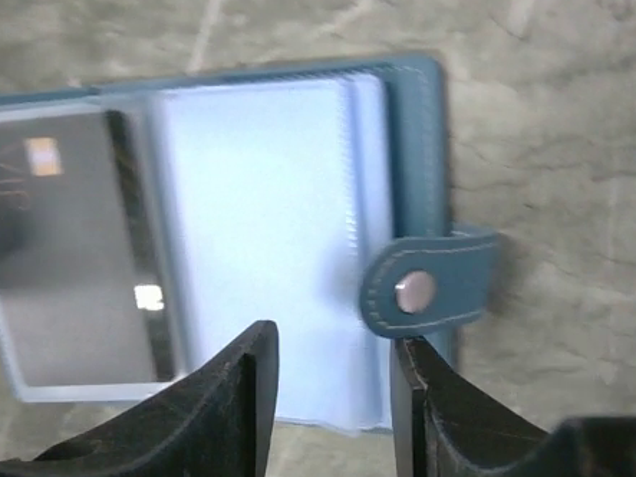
Estimate the camera's range to pixel (478, 168). Answer in a sentence. -> The camera's distance to pixel (478, 168) comes out to 15.3 centimeters.
Estimate the camera's range to pixel (269, 367). Answer in a sentence. -> The camera's distance to pixel (269, 367) comes out to 14.8 centimeters.
Estimate the camera's range to pixel (313, 299). Answer in a sentence. -> The camera's distance to pixel (313, 299) comes out to 17.2 centimeters.
Estimate the camera's range to pixel (480, 131). Answer in a sentence. -> The camera's distance to pixel (480, 131) comes out to 15.1 centimeters.
Estimate the camera's range to pixel (385, 53). Answer in a sentence. -> The camera's distance to pixel (385, 53) comes out to 15.5 centimeters.
Estimate the camera's range to pixel (440, 293). Answer in a sentence. -> The camera's distance to pixel (440, 293) comes out to 13.7 centimeters.
Depth of pixel (194, 17) from the viewer? Answer in a sentence. -> Along the camera's viewing axis, pixel (194, 17) is 17.3 centimeters out.
